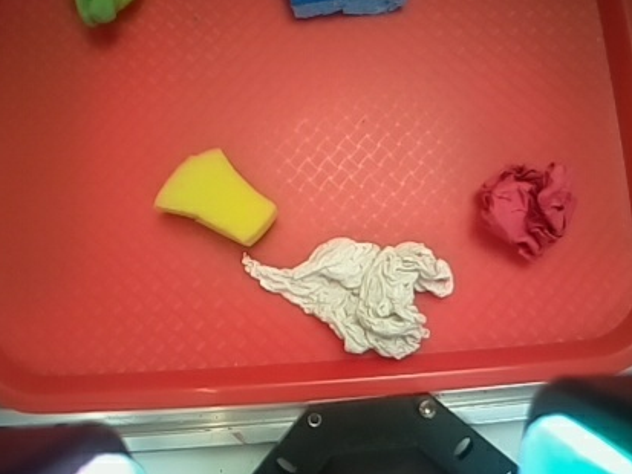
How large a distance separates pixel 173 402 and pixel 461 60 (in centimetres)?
26.3

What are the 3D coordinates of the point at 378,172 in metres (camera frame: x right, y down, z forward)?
(0.037, -0.039, 0.302)

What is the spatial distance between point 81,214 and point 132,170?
0.131ft

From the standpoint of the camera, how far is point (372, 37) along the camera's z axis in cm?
31.1

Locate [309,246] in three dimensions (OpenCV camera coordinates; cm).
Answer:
(-0.4, 0.6, 29.8)

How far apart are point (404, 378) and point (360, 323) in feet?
0.126

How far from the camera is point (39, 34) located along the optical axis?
0.315 meters

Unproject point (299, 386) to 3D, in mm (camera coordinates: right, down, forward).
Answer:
(-9, 81, 272)

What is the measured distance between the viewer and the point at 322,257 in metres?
0.288

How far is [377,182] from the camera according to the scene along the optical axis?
30.2cm

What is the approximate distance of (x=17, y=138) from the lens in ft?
1.013

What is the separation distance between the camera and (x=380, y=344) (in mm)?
277

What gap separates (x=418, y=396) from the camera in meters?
0.269

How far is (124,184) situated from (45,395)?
0.128 metres

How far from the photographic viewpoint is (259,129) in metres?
0.306

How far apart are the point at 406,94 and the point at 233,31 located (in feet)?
0.371

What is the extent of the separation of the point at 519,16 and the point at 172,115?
22.6 centimetres

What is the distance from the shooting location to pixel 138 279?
29.8 cm
